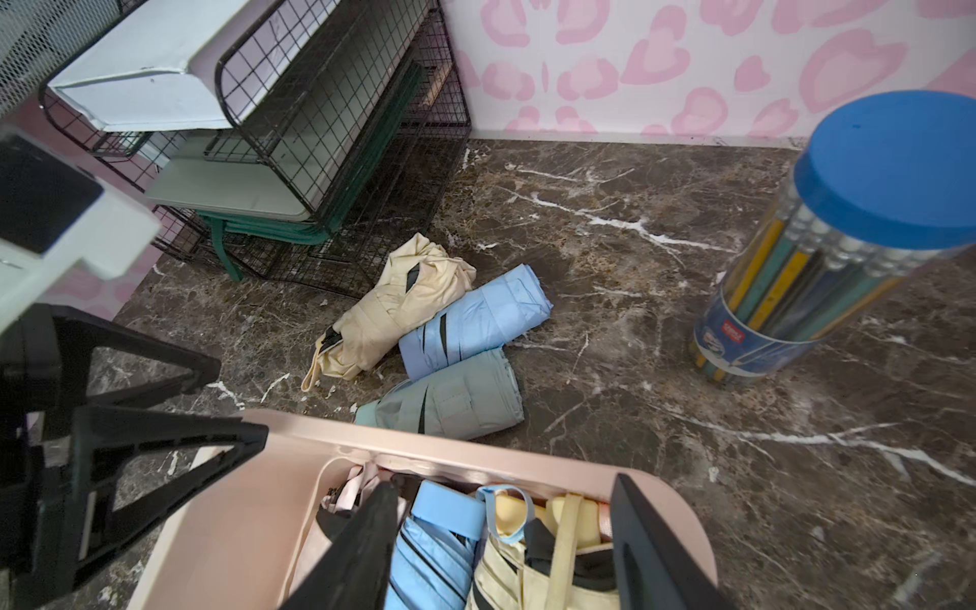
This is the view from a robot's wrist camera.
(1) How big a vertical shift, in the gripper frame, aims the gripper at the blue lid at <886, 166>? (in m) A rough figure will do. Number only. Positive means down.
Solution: -0.07
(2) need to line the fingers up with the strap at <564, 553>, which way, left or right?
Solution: right
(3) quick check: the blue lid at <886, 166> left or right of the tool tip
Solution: right
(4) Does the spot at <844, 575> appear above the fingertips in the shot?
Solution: no
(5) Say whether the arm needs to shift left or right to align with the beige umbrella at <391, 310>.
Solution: left
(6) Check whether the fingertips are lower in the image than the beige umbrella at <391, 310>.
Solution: yes
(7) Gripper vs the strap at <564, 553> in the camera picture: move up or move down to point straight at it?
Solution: down
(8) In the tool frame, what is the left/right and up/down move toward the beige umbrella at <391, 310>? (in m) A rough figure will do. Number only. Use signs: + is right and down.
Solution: -0.10, 0.07
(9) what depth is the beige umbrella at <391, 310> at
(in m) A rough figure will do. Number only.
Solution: 0.34
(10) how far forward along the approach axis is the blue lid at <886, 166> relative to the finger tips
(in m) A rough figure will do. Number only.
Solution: 0.08
